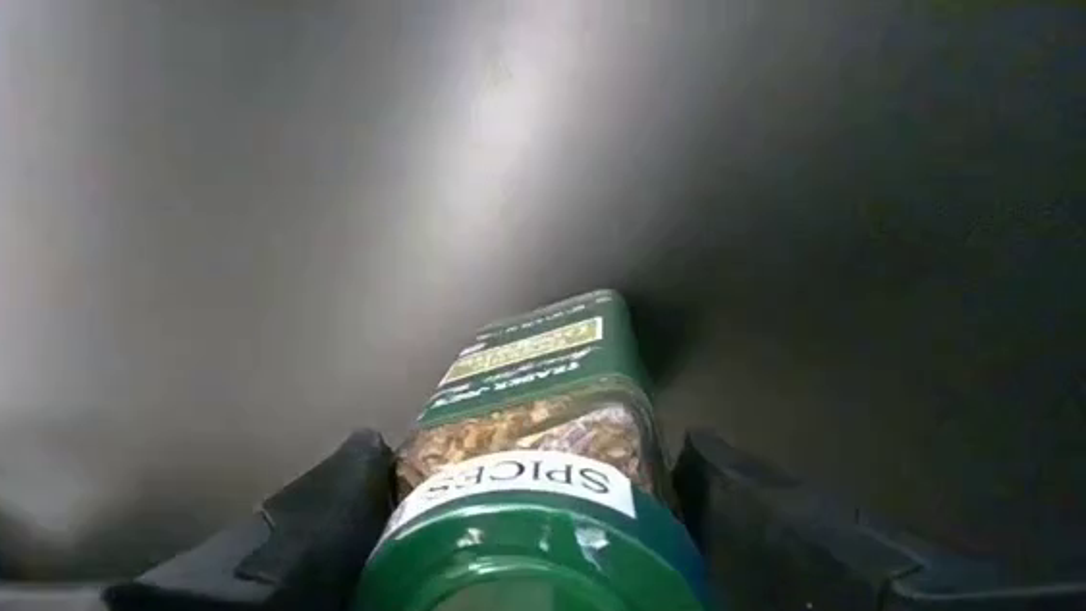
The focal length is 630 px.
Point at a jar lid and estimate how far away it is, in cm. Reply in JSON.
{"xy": [531, 590], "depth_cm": 7.4}
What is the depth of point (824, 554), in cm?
6.5
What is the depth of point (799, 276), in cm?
16.9
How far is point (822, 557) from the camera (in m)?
0.07
